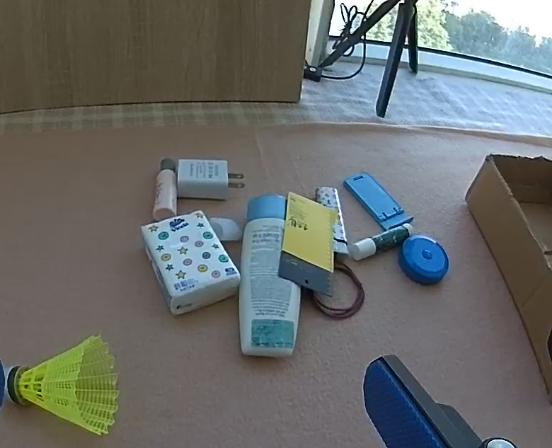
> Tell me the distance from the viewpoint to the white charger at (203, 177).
38.8 centimetres
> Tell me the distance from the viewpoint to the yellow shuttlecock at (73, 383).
21.2 centimetres
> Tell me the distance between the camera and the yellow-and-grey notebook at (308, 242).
35.9 centimetres
